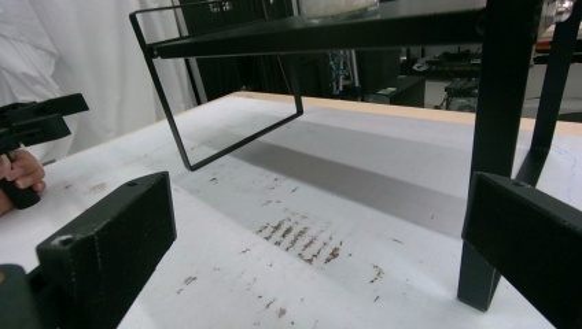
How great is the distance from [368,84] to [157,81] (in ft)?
7.482

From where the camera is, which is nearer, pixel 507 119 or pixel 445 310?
pixel 507 119

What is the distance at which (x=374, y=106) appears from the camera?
499mm

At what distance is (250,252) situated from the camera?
0.749 feet

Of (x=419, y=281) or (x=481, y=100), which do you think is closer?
(x=481, y=100)

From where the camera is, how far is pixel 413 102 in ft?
5.630

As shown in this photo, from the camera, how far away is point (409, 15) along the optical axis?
12.4cm

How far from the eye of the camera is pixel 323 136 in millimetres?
399

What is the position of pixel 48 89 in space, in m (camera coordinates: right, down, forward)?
(-1.130, -0.346, 1.381)

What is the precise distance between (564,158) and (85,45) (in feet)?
6.129

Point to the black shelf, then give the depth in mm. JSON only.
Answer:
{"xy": [330, 33], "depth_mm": 154}

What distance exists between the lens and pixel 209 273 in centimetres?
21.7

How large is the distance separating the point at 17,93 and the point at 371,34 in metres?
1.745

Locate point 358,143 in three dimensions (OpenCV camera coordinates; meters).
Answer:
(0.083, -0.025, 0.362)

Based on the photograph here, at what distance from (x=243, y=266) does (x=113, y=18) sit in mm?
1794

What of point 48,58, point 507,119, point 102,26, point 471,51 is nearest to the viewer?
point 507,119

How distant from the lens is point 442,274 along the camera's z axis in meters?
0.184

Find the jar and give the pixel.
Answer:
(338, 7)

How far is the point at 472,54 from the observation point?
2678 millimetres
